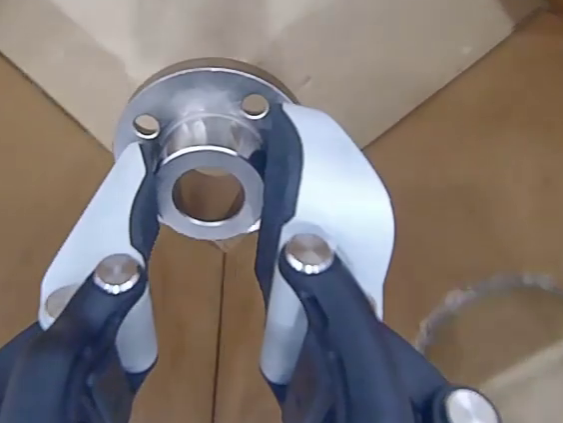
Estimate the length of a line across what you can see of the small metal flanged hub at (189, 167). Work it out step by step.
Actual size: about 4.9 cm
Edge pixels: (174, 229), (218, 60)
Size in pixels = sqrt((218 - 174)^2 + (229 - 60)^2) = 175 px
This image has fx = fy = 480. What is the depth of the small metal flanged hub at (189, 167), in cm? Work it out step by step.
Depth = focal length * actual size / size in pixels = 480 * 4.9 / 175 = 13.4 cm
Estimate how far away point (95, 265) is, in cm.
9.5
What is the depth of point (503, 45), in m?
0.23
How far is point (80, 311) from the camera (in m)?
0.08
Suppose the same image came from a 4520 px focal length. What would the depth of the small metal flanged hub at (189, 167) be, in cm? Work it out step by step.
Depth = focal length * actual size / size in pixels = 4520 * 4.9 / 175 = 126.6 cm
